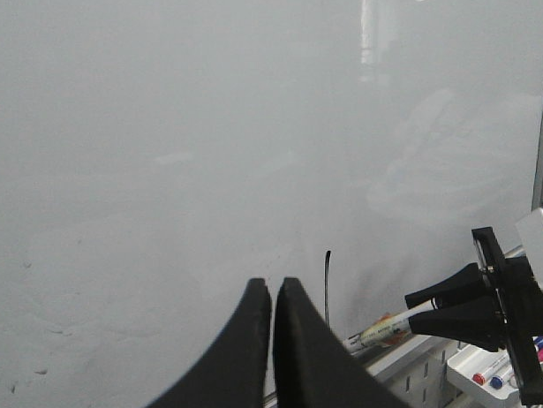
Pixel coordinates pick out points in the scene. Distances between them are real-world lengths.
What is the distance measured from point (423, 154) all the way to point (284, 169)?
193 millimetres

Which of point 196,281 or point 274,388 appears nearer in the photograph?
point 274,388

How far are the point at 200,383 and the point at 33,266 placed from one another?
0.235 meters

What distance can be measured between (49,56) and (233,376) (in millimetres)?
232

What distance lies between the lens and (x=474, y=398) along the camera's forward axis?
60.5 cm

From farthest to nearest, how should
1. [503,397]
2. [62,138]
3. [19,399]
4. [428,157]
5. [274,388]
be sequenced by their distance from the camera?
1. [503,397]
2. [428,157]
3. [19,399]
4. [62,138]
5. [274,388]

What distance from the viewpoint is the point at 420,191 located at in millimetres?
486

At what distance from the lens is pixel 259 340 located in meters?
0.083

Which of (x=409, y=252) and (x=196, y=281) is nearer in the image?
(x=196, y=281)

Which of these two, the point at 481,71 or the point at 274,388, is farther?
the point at 481,71

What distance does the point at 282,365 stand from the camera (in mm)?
91

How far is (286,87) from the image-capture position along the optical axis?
0.341 metres

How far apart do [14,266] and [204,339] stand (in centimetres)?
15.3

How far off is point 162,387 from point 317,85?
0.268 metres

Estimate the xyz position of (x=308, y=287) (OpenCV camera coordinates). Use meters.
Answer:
(0.035, 0.078, 0.412)

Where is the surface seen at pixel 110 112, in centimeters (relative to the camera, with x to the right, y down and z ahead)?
(-9.8, -5.6, 26.6)

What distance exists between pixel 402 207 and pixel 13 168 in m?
0.366

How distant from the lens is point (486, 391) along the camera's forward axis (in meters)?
0.591

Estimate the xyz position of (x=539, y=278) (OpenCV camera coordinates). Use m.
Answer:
(0.187, 0.052, 0.309)

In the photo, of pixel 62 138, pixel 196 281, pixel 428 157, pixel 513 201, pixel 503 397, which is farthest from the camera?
pixel 513 201

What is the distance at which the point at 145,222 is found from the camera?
29.8 centimetres

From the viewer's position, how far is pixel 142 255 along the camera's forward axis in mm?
303

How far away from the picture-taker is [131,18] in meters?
0.259
